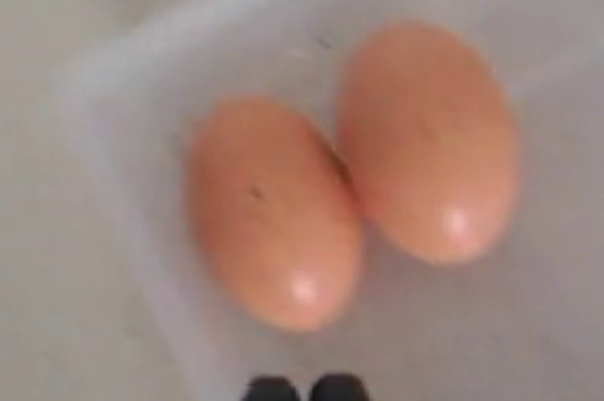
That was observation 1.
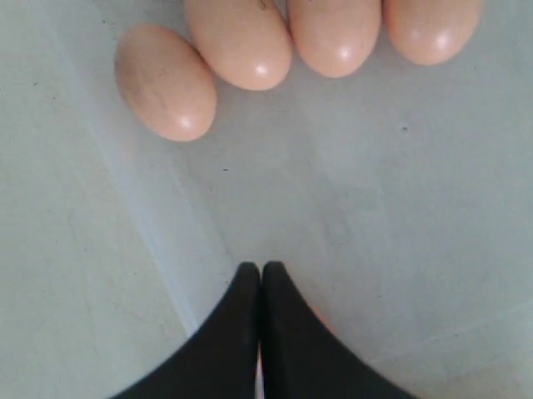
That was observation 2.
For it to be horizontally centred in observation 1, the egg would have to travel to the left.
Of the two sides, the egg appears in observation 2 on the left.
